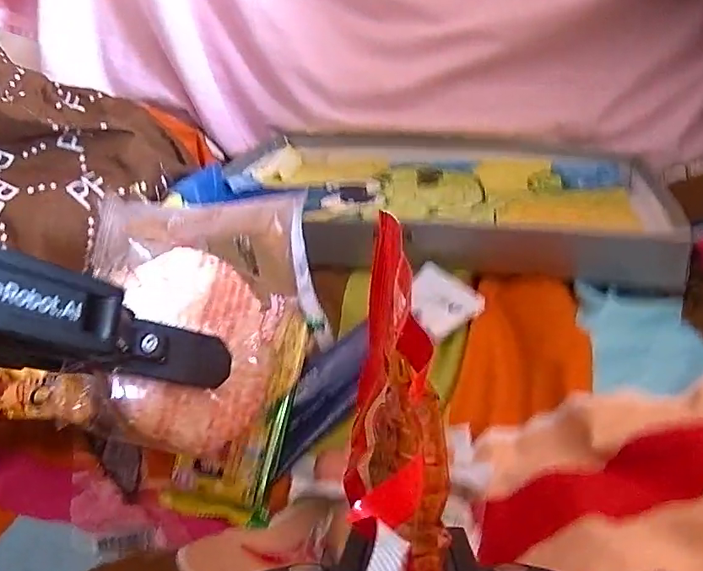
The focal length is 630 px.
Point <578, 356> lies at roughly 294 mm from the camera.
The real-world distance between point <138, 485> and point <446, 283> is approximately 202 mm.
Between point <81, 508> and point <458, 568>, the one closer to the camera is point <458, 568>.
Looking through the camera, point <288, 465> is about 285 mm away.
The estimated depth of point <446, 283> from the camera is 360 mm.
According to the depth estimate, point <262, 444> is 280 mm from the camera.
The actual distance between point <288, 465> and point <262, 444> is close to 17 mm.
